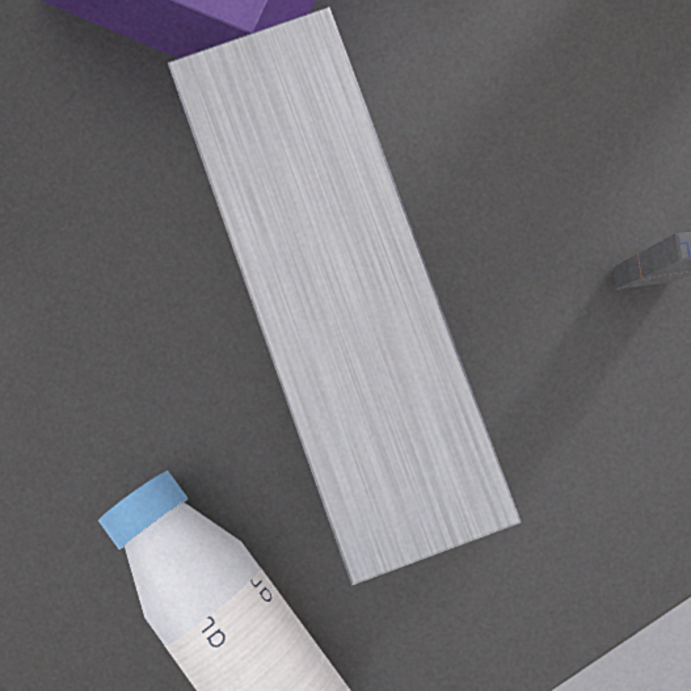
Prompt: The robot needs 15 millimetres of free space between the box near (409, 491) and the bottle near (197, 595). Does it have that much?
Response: yep

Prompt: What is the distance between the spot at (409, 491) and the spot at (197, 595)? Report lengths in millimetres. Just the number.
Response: 86

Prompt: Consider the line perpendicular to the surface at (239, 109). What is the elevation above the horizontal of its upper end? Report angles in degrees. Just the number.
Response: 90

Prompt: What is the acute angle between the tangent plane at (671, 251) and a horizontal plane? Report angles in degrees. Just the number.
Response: 89

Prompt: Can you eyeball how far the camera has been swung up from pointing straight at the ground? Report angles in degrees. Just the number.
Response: 4

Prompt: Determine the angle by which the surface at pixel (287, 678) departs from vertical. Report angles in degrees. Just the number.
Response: 58

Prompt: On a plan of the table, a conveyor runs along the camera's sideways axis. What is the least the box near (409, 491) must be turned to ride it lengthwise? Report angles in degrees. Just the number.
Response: 70

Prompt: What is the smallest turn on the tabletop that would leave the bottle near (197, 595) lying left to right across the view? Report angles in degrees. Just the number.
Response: 53

